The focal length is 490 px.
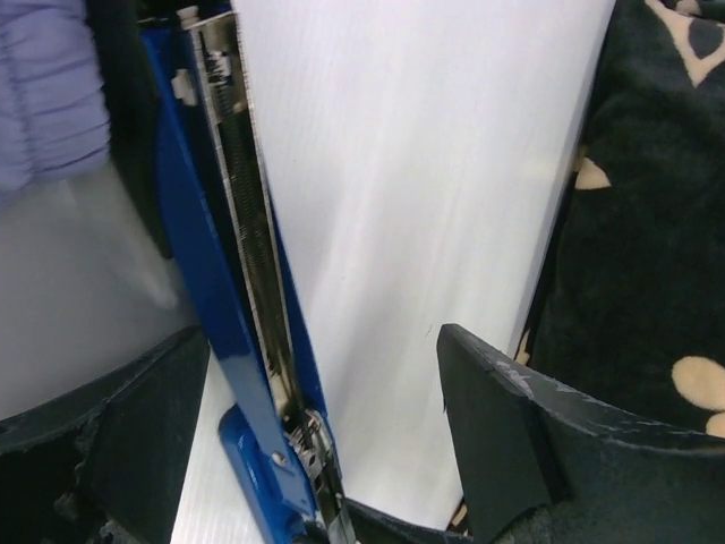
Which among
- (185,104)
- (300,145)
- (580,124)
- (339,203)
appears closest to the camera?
(185,104)

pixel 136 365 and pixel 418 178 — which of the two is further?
pixel 418 178

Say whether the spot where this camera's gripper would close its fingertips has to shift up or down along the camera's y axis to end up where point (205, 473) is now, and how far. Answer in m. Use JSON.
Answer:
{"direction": "down", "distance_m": 0.052}

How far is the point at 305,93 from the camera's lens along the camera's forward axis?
6.22 inches

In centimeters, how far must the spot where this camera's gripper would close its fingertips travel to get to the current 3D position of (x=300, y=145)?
6.4

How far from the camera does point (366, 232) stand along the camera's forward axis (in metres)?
0.216

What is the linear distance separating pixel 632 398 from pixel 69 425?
19.90 inches

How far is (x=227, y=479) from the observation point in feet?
0.589

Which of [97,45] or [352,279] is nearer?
[97,45]

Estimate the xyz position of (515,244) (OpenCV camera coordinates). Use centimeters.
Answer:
(13.2, -2.4, 43.3)

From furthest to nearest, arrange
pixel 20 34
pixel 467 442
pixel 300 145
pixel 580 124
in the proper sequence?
pixel 580 124 > pixel 300 145 > pixel 467 442 > pixel 20 34

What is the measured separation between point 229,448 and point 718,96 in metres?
0.481

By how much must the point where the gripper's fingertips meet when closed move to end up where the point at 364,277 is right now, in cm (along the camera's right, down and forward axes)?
(1.3, -1.7, 7.7)

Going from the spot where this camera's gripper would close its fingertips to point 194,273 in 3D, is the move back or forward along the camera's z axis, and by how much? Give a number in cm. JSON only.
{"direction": "back", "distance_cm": 2.5}

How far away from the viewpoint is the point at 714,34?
45.0 cm

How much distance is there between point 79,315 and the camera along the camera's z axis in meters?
0.113

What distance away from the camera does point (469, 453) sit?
0.384ft

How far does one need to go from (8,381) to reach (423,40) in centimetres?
19.4

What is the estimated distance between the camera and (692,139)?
436 mm

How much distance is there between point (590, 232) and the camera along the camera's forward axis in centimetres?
49.5

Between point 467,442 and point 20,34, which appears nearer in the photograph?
point 20,34

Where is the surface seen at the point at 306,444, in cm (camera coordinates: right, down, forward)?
(-1.9, 5.7, 16.0)

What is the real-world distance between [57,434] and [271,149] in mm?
107

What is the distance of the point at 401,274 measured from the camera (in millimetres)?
258

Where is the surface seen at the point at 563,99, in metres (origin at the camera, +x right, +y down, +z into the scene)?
(0.171, -0.148, 0.430)

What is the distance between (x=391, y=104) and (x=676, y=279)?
36.5 centimetres

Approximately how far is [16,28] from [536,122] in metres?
0.367
